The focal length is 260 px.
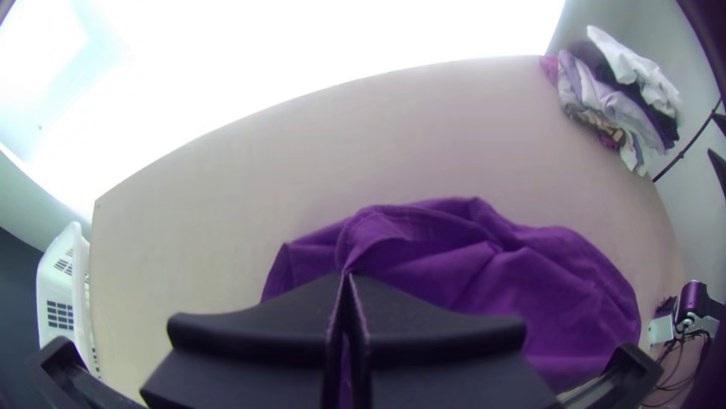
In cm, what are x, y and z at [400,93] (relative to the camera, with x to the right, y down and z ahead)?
(9.0, -18.8, 38.8)

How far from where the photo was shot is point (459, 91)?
0.385m

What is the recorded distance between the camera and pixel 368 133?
35.5 cm

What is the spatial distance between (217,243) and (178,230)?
7.5 centimetres

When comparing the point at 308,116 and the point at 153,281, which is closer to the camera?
the point at 153,281

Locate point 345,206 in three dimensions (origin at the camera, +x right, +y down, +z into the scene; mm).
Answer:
(1, -4, 309)

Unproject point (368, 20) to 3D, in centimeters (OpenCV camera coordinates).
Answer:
(5.4, -42.2, 46.9)

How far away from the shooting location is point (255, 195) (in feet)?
1.073

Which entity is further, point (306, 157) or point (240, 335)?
point (306, 157)

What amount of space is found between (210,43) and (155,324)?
529 millimetres

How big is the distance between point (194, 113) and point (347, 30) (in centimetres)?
38.1

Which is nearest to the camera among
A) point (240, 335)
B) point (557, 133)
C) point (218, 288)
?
point (240, 335)

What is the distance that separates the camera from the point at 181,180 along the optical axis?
352 millimetres

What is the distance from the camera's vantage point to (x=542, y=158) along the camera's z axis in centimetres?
31.8

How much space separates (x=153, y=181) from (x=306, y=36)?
0.428 metres

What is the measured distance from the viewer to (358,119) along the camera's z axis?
36.8 cm

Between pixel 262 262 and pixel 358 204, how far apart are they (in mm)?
131

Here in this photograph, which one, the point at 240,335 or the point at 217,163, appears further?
the point at 217,163

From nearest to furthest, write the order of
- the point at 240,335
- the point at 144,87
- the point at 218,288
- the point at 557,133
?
the point at 240,335
the point at 218,288
the point at 557,133
the point at 144,87

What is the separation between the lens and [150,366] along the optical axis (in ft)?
0.762

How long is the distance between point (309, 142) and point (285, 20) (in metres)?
0.325

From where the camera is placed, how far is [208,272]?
0.287m

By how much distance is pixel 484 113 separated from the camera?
361 millimetres
